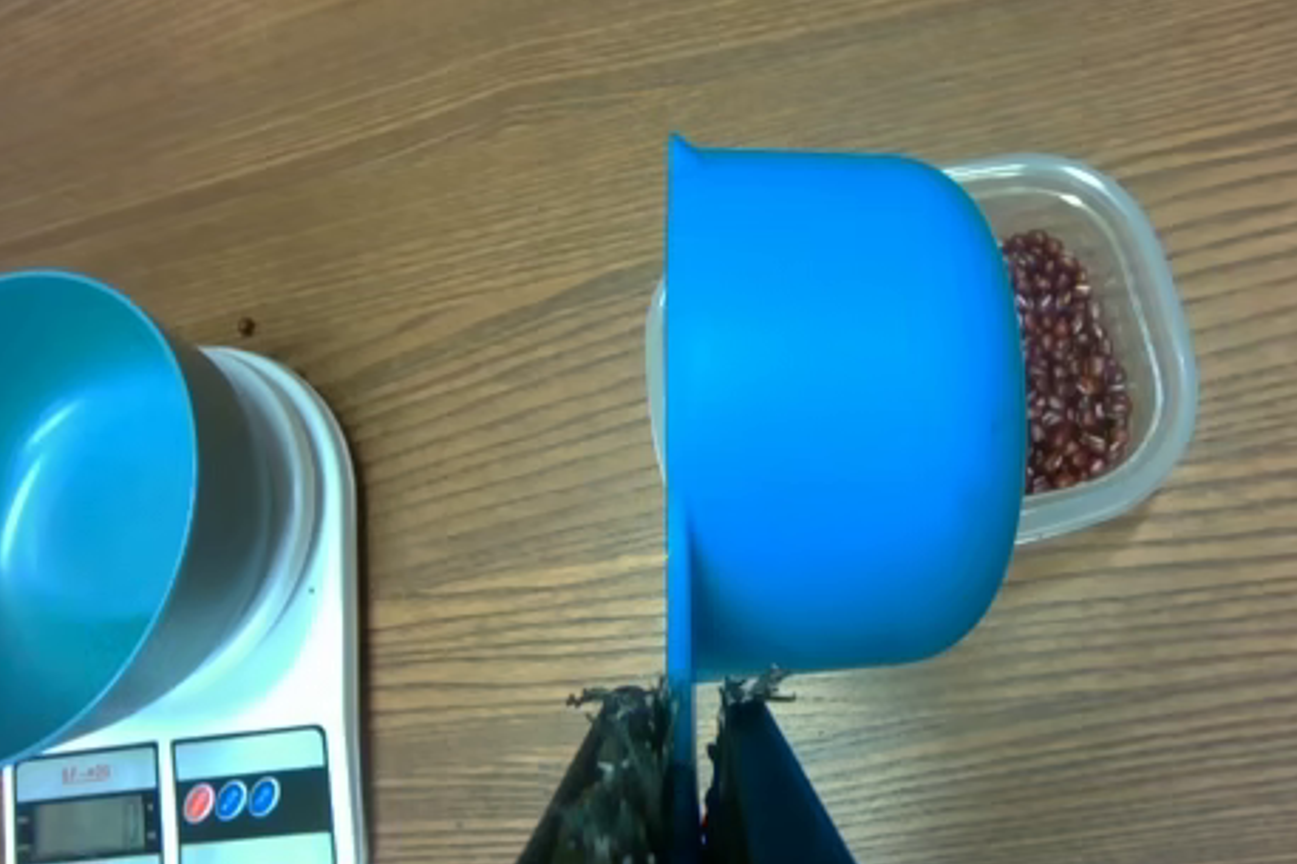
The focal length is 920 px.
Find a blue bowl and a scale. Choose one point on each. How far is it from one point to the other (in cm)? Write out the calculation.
Blue bowl: at (43, 494), depth: about 36.8 cm
Scale: at (188, 808), depth: about 34.8 cm
Offset in the image plane: about 13.7 cm
Depth offset = 36.8 - 34.8 = 2.0 cm
Straight-line distance = sqrt(offset in the image plane^2 + depth offset^2) = sqrt(13.7^2 + 2.0^2) = 13.8 cm
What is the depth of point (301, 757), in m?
0.341
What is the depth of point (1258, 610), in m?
0.303
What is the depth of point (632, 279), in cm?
38.3
